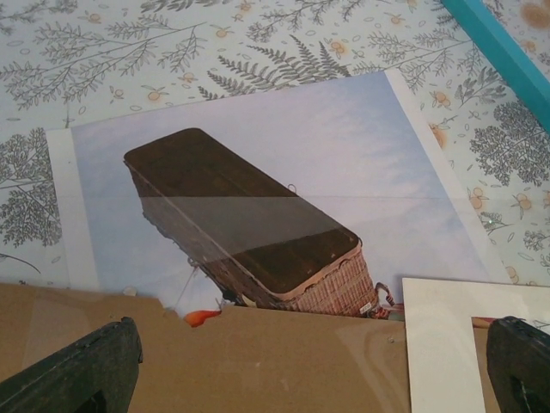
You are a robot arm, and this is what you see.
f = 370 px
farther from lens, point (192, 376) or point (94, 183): point (94, 183)
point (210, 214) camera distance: 27.0 cm
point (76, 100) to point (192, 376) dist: 22.1 cm
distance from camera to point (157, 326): 23.6 cm
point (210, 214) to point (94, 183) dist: 8.4 cm
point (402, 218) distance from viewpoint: 28.4 cm
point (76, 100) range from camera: 29.6 cm
